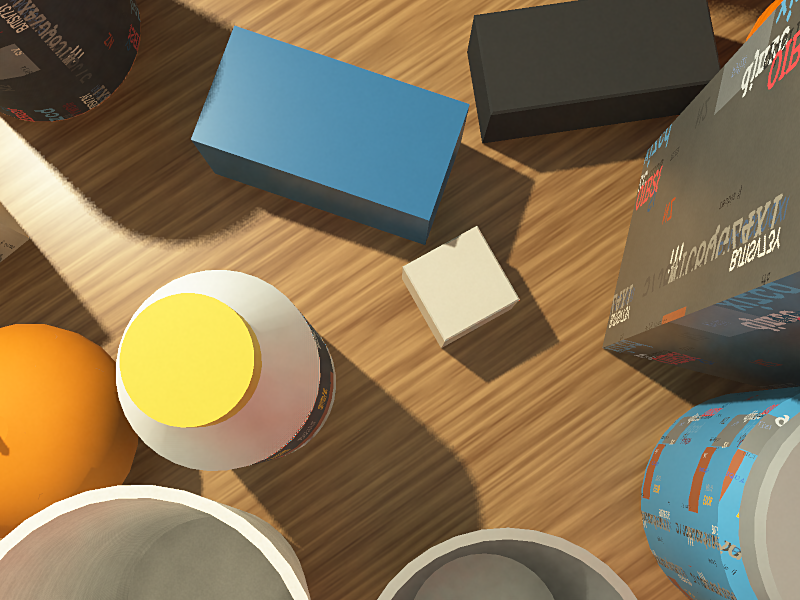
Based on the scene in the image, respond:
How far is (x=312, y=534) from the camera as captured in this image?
1.121 ft

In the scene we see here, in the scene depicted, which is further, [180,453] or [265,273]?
[265,273]

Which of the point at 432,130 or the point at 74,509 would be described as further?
the point at 432,130

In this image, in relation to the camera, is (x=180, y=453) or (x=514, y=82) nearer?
(x=180, y=453)

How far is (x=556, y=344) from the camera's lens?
0.350 meters

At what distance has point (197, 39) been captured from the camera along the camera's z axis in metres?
0.363

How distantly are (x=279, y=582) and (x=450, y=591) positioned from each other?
56mm

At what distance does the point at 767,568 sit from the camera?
0.777 ft

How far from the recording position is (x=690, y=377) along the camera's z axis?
0.349m

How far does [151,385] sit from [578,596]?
0.152 m

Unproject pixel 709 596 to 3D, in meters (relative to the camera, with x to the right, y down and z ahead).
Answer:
(0.087, 0.083, 0.286)

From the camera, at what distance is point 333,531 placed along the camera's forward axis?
34.2 cm

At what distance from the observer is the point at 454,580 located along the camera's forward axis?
33.6cm

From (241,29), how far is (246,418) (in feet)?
0.447

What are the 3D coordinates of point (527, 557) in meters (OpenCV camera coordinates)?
(0.039, 0.079, 0.314)

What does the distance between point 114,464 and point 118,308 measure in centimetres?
6.7

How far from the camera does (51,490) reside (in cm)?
29.1

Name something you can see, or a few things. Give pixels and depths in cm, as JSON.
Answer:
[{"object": "bottle", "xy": [223, 372], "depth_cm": 22.6}, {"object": "cube", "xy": [459, 286], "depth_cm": 32.5}]
